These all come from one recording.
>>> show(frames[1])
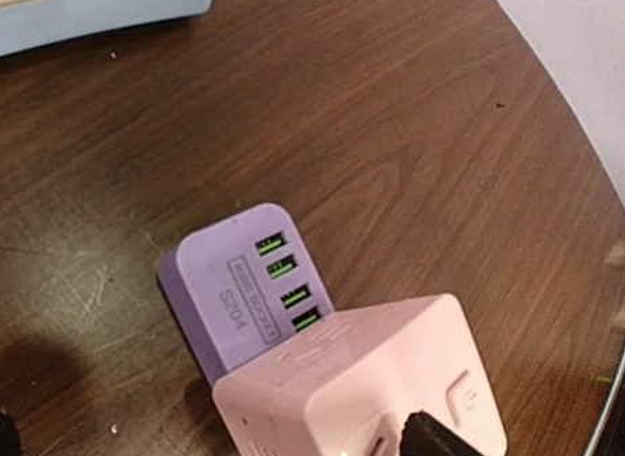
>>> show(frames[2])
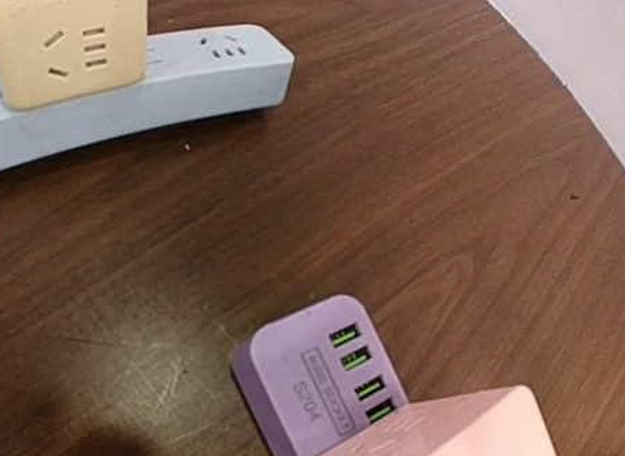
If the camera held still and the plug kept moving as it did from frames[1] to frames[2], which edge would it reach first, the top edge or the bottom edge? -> the bottom edge
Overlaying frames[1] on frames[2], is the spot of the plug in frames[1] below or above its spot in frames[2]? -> above
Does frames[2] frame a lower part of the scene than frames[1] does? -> no
